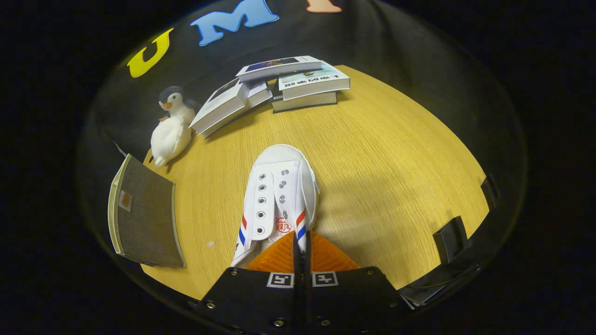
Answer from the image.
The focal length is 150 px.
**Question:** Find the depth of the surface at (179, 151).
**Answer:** approx. 14.3 inches

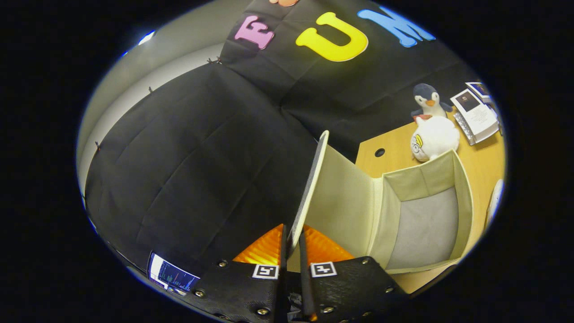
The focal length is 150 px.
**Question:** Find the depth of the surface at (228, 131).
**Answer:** approx. 27.7 inches

